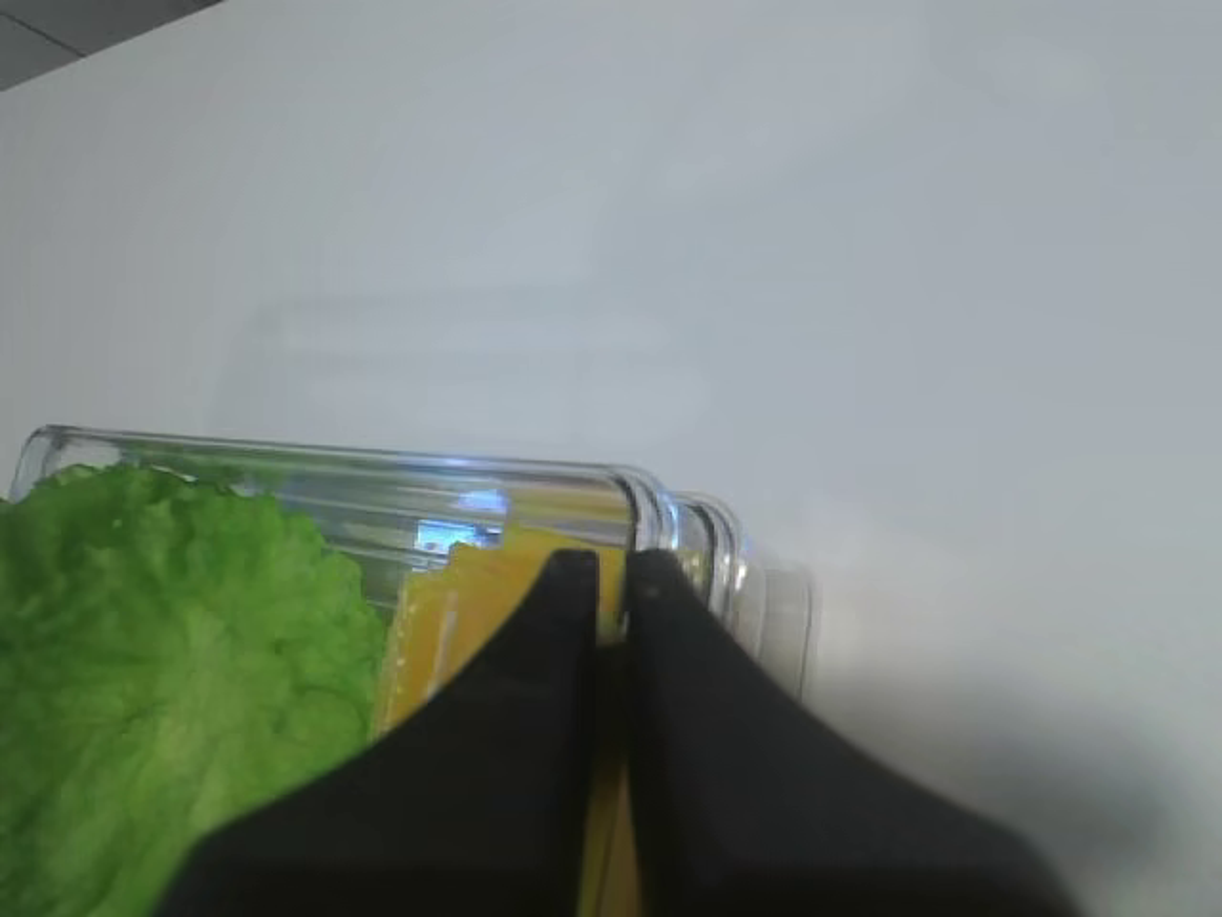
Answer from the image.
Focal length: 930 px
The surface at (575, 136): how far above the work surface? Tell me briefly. Relative to the work surface, the height of the surface at (575, 136) is 0.0 centimetres.
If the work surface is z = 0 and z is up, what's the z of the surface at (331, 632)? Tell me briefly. The surface at (331, 632) is 3.1 centimetres above the work surface.
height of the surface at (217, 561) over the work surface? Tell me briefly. Measured up from the work surface, the surface at (217, 561) is at 3.6 centimetres.
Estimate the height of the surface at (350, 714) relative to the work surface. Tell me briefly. Relative to the work surface, the height of the surface at (350, 714) is 2.8 centimetres.
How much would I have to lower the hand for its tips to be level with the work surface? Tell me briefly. The fingertips are 7.8 centimetres off the work surface.
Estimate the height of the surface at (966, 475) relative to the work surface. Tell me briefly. Relative to the work surface, the height of the surface at (966, 475) is 0.0 centimetres.
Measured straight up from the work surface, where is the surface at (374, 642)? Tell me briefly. Relative to the work surface, the height of the surface at (374, 642) is 2.9 centimetres.
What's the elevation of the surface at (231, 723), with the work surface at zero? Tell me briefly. Relative to the work surface, the height of the surface at (231, 723) is 3.4 centimetres.
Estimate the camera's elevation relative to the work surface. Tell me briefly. The lens's height over the work surface is 18.2 centimetres.
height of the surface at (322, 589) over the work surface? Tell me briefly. Measured up from the work surface, the surface at (322, 589) is at 3.3 centimetres.
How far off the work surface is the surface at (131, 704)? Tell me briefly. Relative to the work surface, the height of the surface at (131, 704) is 4.3 centimetres.
